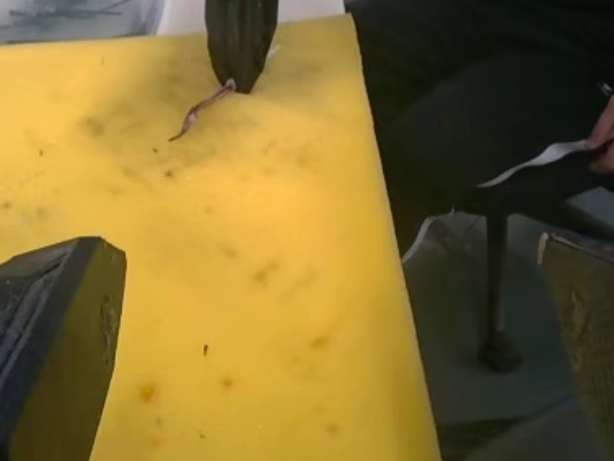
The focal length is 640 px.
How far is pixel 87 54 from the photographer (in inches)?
13.98

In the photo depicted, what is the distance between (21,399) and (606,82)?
3.218ft

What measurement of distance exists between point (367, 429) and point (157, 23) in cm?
32.3

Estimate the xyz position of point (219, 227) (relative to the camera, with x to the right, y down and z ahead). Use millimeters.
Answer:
(-33, -2, 242)

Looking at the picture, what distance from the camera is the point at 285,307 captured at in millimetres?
212

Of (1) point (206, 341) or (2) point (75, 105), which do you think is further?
(2) point (75, 105)

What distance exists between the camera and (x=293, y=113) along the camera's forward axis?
11.80 inches

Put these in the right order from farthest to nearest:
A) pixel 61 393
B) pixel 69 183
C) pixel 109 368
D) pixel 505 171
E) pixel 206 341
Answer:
pixel 505 171
pixel 69 183
pixel 206 341
pixel 109 368
pixel 61 393

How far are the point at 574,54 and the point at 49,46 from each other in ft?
2.502

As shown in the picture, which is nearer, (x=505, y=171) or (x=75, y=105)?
(x=75, y=105)

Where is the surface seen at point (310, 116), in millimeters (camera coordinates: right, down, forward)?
(1, -54, 297)

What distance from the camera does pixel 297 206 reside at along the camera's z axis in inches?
9.84

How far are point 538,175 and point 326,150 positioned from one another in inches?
25.58

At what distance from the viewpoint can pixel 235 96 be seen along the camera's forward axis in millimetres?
314

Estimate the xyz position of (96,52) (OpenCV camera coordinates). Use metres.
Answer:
(-0.120, -0.102, 0.356)

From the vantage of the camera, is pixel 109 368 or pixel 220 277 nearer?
pixel 109 368

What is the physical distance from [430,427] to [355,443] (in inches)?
0.84

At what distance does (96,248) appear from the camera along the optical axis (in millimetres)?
86

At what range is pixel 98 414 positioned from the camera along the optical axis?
0.086 meters

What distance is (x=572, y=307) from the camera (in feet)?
0.314

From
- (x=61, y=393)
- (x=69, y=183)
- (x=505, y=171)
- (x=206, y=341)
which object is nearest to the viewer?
(x=61, y=393)

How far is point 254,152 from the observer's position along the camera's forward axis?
0.910 ft

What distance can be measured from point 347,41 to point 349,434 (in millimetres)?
238
